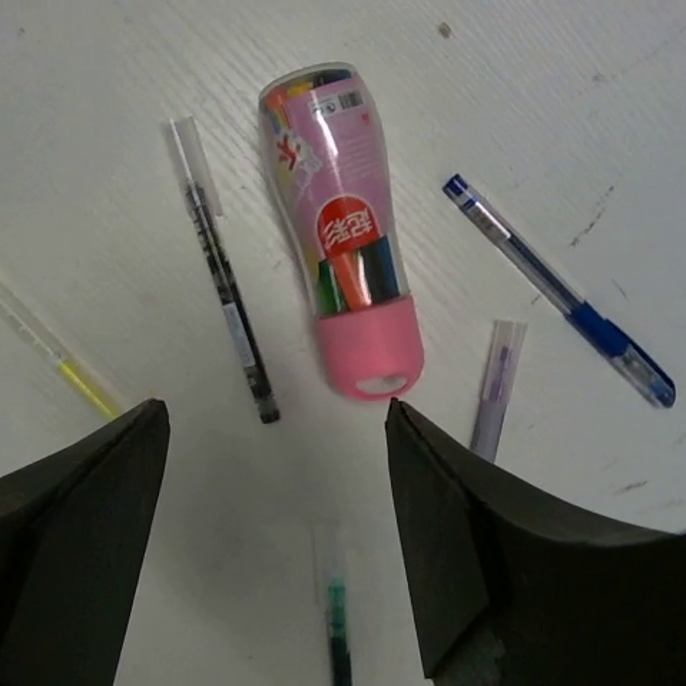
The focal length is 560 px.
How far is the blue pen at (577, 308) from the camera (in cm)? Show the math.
True size: about 14.8 cm
Edges: (449, 180), (672, 403)
Apparent size = sqrt((672 - 449)^2 + (403 - 180)^2) = 315 px
Distance from the camera = focal length * true size / apparent size = 560 * 14.8 / 315 = 26.3 cm
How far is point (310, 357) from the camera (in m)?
0.263
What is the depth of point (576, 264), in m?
0.261
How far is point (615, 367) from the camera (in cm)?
26.6
